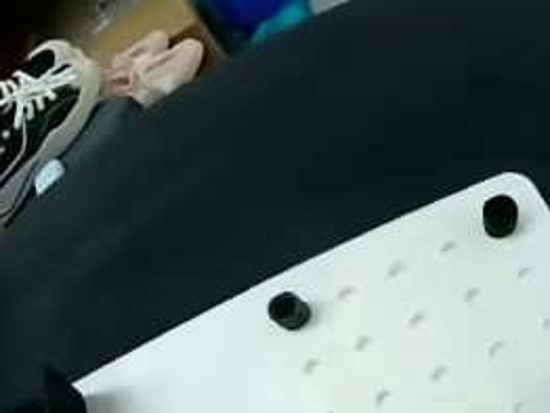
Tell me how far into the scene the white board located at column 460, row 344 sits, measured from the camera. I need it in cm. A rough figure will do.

13 cm

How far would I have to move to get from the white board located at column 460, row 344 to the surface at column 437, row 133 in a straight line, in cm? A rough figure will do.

10 cm

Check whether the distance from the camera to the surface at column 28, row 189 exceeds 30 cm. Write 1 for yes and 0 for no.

1

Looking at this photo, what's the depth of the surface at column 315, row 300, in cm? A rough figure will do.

16 cm

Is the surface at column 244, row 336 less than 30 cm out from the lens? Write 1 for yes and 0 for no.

1

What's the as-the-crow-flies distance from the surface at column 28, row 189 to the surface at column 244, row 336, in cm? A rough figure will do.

56 cm

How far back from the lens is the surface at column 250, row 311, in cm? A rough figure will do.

17 cm

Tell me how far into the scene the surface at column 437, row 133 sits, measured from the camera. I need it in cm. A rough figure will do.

18 cm

